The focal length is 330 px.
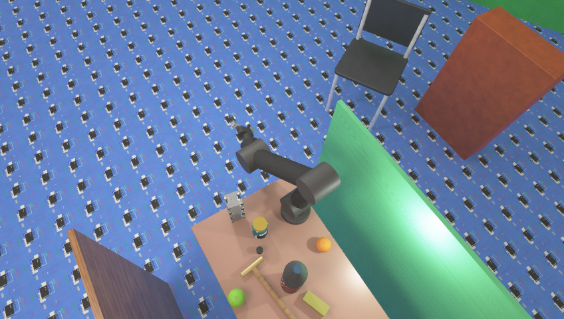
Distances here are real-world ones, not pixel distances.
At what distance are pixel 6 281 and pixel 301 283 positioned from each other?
193.6 cm

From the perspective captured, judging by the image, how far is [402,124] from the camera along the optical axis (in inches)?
105.87

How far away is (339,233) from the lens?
6.517 ft

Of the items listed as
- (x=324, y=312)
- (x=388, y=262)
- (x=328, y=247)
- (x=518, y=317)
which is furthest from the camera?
(x=388, y=262)

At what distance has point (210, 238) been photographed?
1456 millimetres

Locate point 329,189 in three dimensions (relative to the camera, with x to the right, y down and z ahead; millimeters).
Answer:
(160, 100, 1101)

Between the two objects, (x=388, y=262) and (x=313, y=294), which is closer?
(x=313, y=294)

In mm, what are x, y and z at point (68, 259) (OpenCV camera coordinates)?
(-1336, 628, 2052)

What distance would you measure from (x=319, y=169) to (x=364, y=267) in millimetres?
1036

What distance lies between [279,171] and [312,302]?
1.838 feet

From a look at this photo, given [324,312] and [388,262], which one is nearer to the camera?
[324,312]

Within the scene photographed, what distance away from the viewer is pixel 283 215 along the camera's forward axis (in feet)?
4.89

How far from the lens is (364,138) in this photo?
1269 millimetres

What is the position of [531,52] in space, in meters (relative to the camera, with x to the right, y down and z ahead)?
(1.400, -0.604, 1.839)

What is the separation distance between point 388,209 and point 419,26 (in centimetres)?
144.0

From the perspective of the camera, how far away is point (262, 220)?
1.38 m

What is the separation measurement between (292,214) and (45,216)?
5.892 ft

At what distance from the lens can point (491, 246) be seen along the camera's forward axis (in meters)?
2.23

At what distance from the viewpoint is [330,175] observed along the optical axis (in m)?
1.10

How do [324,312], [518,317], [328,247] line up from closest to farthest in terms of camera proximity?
[518,317]
[324,312]
[328,247]

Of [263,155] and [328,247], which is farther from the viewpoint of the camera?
[328,247]

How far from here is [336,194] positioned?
1757 millimetres

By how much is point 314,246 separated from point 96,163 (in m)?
1.79
